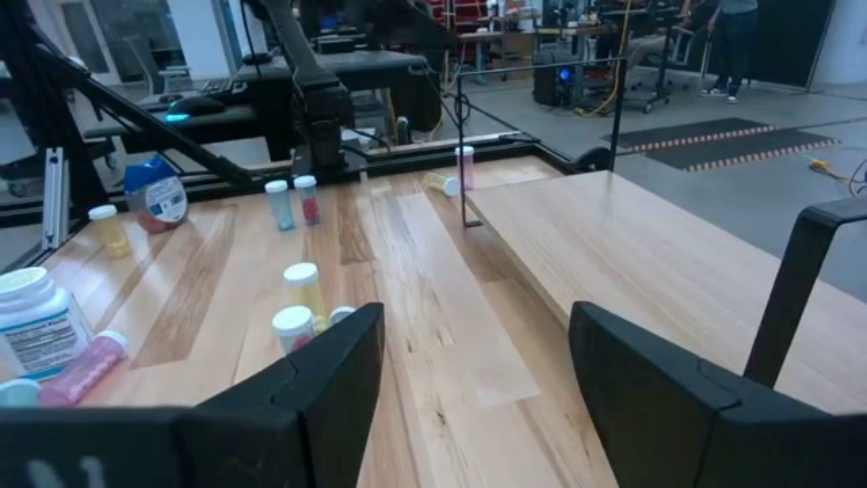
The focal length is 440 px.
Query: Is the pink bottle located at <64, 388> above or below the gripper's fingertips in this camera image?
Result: The pink bottle located at <64, 388> appears below the gripper's fingertips in the camera image.
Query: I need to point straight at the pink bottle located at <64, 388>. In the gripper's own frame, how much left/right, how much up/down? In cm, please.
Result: You'd move 29.3 centimeters to the left and 15.8 centimeters down.
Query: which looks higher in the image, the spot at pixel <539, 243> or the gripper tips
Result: In the image, the spot at pixel <539, 243> appears higher than the gripper tips.
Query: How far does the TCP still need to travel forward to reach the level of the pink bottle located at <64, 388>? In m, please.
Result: Roughly 0.170 meters.
